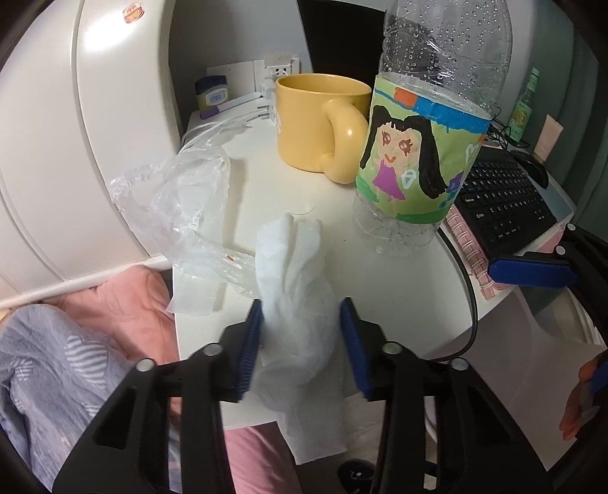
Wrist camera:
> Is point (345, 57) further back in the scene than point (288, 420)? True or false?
True.
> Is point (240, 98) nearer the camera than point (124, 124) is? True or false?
False.
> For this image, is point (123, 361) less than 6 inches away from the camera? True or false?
False.
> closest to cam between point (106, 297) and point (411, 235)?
point (411, 235)
